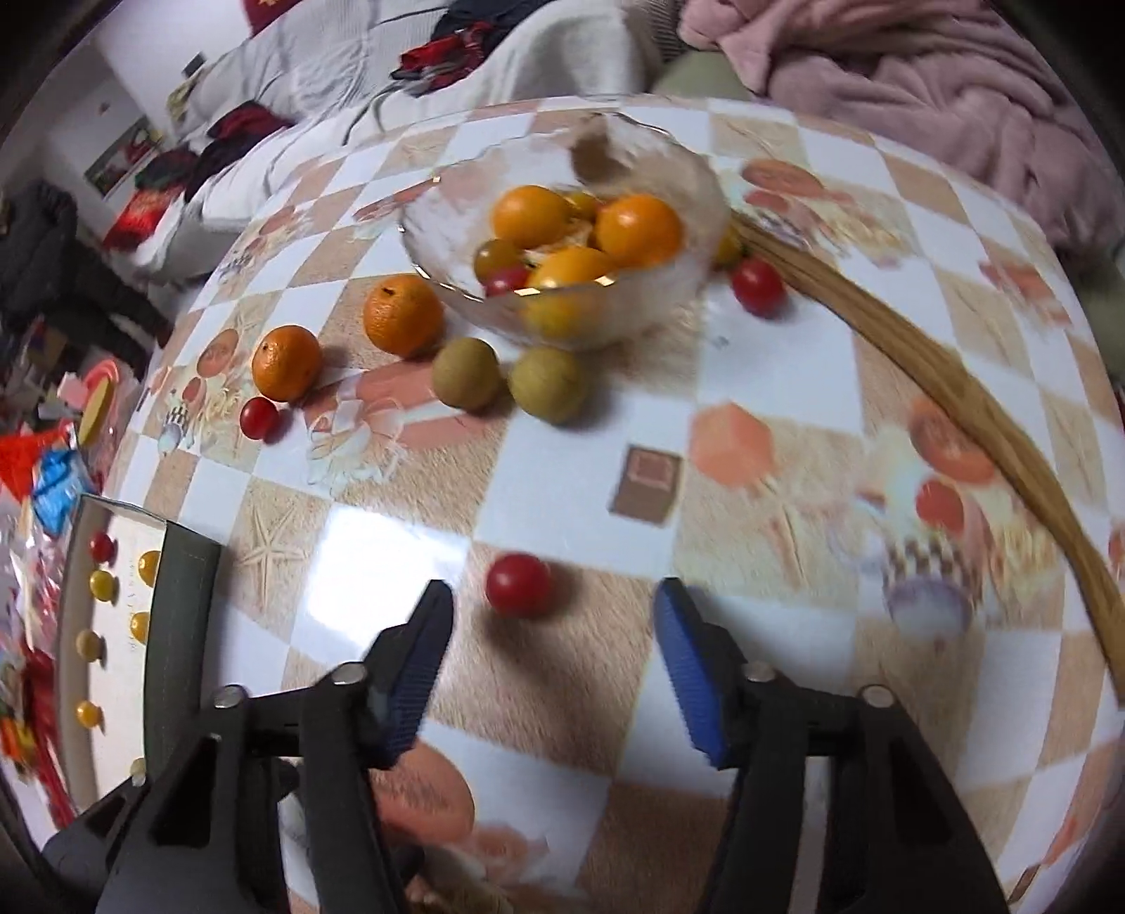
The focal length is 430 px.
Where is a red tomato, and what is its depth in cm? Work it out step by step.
Location: (518, 585)
Opposite edges: (484, 583), (555, 588)
Apparent size = √((555 - 484)² + (588 - 583)²) = 71 px
Real size ≈ 2.1 cm
Distance from the camera = focal length · real size / apparent size = 430 · 2.1 / 71 = 12.7 cm
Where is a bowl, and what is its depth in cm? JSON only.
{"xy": [562, 233], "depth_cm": 16.2}
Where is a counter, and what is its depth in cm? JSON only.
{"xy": [394, 549], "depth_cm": 15.0}
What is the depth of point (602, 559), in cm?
13.4
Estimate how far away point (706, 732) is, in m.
0.069
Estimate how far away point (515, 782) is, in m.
0.112
